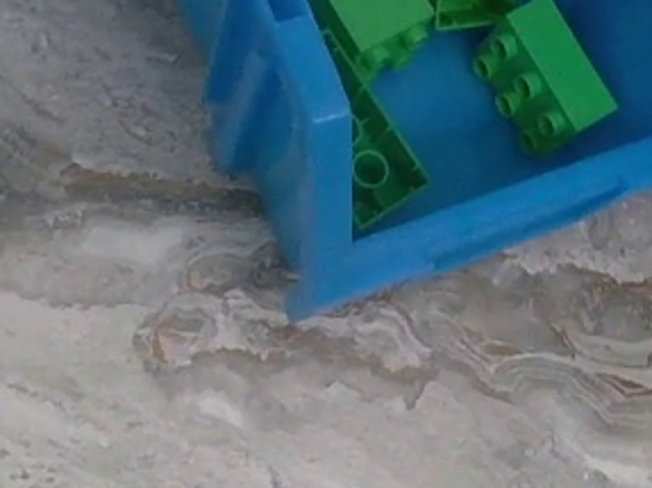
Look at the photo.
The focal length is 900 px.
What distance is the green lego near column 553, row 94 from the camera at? It's roughly 31 cm from the lens.
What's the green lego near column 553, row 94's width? It's about 4 cm across.
